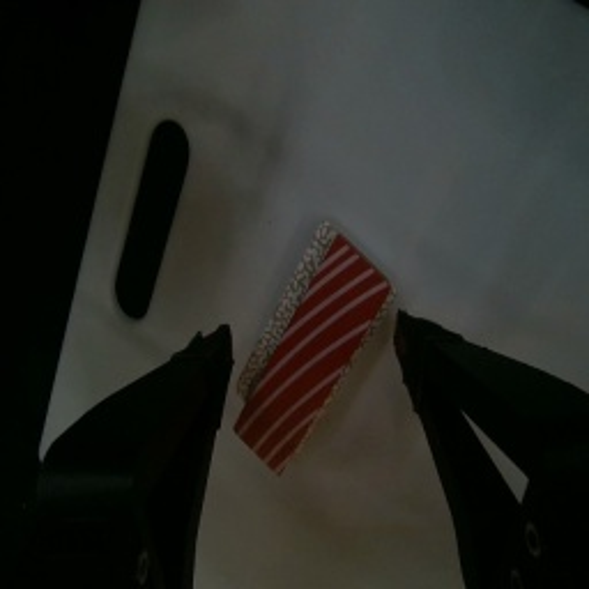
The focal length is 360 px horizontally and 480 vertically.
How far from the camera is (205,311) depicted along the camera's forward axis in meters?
0.173

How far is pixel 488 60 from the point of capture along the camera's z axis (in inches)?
5.34

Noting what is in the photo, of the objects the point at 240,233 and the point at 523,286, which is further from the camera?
the point at 240,233

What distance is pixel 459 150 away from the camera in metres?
0.143

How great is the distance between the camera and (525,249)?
0.467ft

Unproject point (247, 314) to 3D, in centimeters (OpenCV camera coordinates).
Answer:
(-2.3, 0.8, 17.1)

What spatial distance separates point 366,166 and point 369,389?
73mm

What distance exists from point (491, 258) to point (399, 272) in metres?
0.036

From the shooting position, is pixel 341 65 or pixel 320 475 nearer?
pixel 341 65

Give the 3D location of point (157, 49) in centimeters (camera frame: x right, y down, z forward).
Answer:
(-6.2, -8.1, 16.0)

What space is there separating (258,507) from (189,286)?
9.0cm

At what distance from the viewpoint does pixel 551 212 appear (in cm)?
13.9

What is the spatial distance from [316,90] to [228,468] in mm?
140

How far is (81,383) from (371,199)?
0.167 meters

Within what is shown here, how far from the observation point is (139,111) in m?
0.165

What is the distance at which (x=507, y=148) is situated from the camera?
13.9 centimetres

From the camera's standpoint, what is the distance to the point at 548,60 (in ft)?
0.431

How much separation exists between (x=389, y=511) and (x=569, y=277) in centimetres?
10.6

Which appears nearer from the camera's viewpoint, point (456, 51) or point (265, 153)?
point (456, 51)

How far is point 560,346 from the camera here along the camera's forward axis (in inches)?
5.66

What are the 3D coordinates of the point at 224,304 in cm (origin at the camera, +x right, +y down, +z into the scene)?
(-3.4, 0.4, 17.3)
